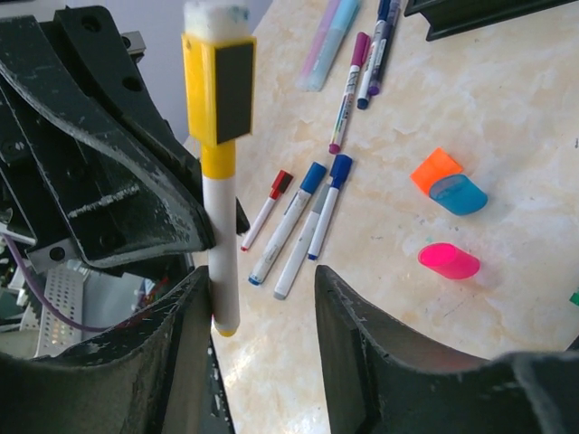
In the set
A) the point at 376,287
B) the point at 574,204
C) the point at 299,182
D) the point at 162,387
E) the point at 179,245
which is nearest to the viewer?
the point at 162,387

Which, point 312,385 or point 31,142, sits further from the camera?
point 312,385

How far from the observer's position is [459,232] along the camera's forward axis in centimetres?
27.4

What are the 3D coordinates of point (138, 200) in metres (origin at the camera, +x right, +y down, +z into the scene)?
(-0.053, -0.006, 0.134)

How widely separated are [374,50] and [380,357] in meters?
0.386

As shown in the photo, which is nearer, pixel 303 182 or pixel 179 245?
pixel 179 245

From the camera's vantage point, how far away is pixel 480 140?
0.937 feet

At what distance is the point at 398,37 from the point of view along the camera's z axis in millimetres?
393

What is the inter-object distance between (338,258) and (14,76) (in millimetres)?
272

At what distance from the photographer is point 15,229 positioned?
272 millimetres

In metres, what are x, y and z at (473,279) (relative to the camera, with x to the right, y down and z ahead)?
(0.119, 0.041, 0.255)

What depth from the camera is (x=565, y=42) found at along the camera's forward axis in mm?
264

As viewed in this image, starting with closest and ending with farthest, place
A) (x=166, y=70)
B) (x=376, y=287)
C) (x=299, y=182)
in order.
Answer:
(x=376, y=287) < (x=299, y=182) < (x=166, y=70)

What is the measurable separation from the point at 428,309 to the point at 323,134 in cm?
22.9

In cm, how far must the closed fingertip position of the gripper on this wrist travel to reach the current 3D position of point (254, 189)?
35.6

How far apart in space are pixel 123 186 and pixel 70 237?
0.164 ft

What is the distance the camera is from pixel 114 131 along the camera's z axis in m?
0.132

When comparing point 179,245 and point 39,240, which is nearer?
point 179,245

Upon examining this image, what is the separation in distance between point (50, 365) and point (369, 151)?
1.153 ft

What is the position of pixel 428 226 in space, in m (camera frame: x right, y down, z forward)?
(0.103, 0.007, 0.294)

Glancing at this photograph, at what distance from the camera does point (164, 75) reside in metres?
0.735

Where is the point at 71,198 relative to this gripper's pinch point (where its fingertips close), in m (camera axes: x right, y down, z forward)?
(-0.079, -0.029, 0.006)

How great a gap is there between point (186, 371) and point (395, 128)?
1.014 ft

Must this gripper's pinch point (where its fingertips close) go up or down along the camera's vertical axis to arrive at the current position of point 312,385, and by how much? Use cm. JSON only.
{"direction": "down", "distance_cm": 11.8}

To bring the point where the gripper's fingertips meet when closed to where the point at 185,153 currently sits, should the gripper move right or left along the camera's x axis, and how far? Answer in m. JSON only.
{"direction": "left", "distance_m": 0.026}

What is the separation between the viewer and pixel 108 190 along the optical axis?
0.153 metres

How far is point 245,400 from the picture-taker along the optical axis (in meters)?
0.375
